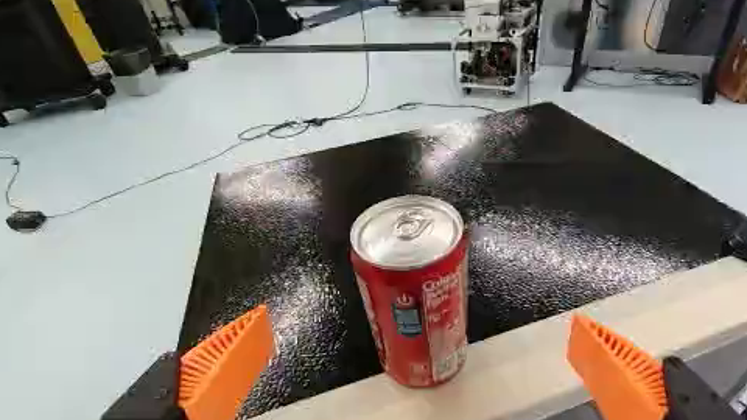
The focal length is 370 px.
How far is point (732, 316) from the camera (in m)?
0.244
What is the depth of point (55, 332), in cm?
129.5
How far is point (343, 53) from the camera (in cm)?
409.3
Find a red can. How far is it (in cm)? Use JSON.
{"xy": [406, 238], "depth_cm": 17.1}
